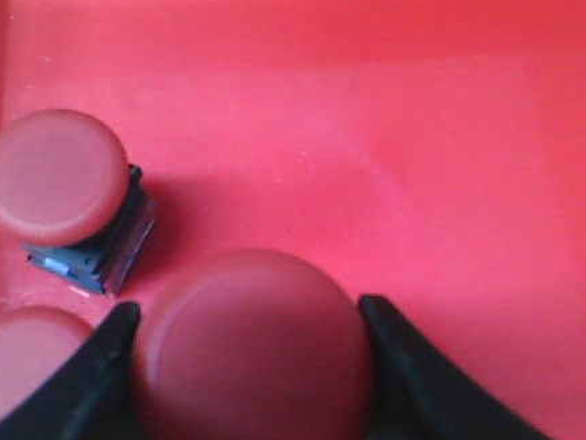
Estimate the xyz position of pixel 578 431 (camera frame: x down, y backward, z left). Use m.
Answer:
(0.070, -0.237, -0.095)

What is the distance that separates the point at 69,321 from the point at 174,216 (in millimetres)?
93

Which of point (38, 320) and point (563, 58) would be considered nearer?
point (38, 320)

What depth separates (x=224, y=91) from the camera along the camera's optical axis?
268 millimetres

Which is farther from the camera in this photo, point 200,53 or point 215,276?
point 200,53

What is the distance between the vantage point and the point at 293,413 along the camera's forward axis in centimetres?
9.3

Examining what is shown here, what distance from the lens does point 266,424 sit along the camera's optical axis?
0.092 metres

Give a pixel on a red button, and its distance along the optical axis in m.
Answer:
(254, 379), 0.094 m

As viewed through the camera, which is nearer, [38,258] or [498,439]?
[498,439]

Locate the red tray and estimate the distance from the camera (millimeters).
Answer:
(427,104), 275 millimeters

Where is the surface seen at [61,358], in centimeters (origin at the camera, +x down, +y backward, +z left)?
(3.2, -15.7, 5.4)

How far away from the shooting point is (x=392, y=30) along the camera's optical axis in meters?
0.284

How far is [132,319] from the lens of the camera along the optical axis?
0.342 ft

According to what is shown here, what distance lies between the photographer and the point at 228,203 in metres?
0.254

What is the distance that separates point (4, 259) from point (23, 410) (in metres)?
0.173

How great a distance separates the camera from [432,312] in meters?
0.248

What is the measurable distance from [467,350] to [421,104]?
0.322ft

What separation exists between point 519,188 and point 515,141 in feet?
0.067

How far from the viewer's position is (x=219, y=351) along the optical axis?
0.310ft
